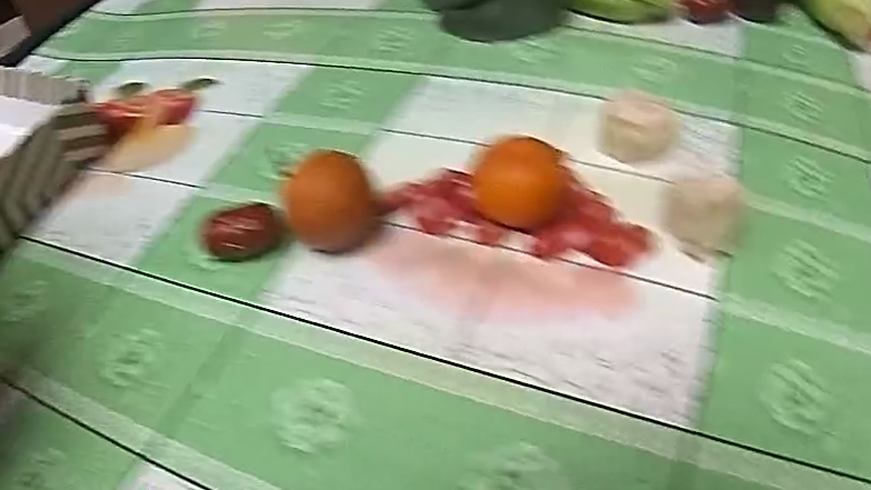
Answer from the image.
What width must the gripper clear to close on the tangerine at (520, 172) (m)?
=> about 0.03 m
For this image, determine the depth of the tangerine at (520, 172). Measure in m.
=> about 0.20 m
